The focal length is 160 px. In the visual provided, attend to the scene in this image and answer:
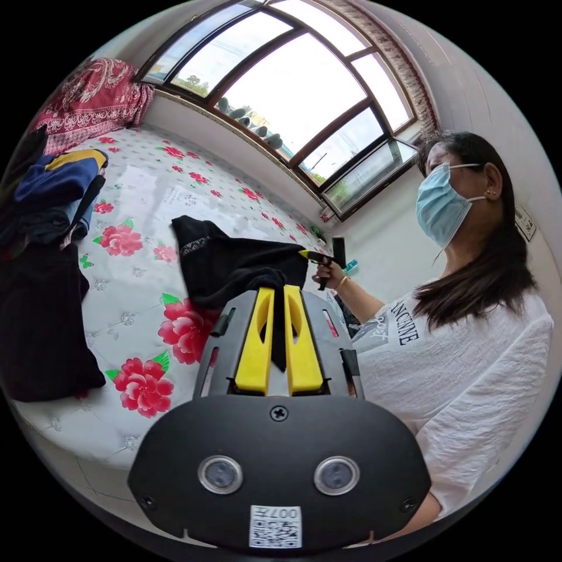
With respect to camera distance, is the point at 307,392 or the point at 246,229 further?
the point at 246,229

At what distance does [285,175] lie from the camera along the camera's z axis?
1.511 meters

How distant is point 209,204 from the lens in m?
0.754

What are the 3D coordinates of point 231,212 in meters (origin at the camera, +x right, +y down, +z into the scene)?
(-0.294, -0.421, 0.863)

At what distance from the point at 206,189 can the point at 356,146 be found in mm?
1954

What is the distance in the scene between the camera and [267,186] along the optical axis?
1592mm

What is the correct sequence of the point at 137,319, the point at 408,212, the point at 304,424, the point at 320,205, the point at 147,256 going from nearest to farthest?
the point at 304,424 < the point at 137,319 < the point at 147,256 < the point at 408,212 < the point at 320,205

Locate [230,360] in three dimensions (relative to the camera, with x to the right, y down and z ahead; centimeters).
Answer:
(-2.4, 3.4, 6.8)

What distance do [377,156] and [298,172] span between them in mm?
1059

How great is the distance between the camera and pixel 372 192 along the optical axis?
1.479m

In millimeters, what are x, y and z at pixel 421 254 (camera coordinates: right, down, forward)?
(1414, -320, 1312)

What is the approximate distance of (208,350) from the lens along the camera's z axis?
72mm

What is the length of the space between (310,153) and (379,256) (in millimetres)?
1435

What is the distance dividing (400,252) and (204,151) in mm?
2174

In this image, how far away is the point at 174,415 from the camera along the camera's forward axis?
0.131ft

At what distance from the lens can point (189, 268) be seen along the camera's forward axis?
43.6 cm

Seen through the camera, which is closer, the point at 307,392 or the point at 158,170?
the point at 307,392

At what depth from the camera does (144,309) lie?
11.90 inches

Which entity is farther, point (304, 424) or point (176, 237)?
point (176, 237)

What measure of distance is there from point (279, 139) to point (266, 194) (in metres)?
0.660

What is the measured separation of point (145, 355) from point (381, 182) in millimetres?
2187

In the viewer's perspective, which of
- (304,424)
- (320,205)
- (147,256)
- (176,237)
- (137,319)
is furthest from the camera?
(320,205)

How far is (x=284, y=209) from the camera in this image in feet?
5.745
